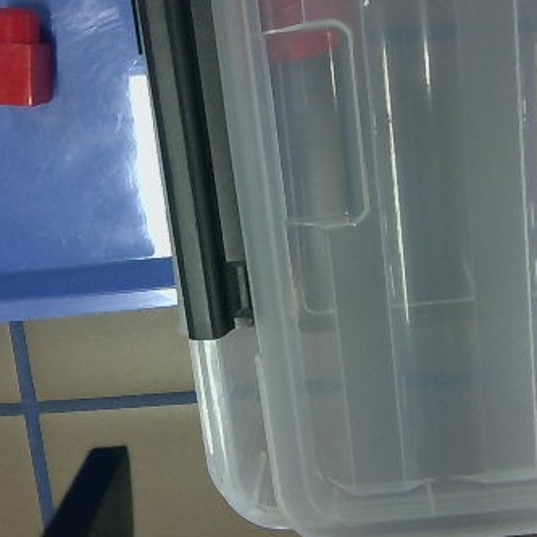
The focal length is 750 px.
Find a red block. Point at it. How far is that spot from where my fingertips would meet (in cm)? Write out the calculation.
Where the fingertips would meet: pixel (354, 459), depth ≈ 16.0 cm
Red block: pixel (13, 58), depth ≈ 44.4 cm
Ahead = object depth - fingertip depth = 44.4 - 16.0 = 28.4 cm
Right of the fingertips ≈ -18.0 cm
Down from the fingertips ≈ -13.6 cm
Total distance = √(ahead² + right² + down²) = √(28.4² + (-18.0)² + (-13.6)²) = 36.3 cm
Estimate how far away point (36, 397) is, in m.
0.529
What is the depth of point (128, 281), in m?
0.491
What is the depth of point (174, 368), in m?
0.522
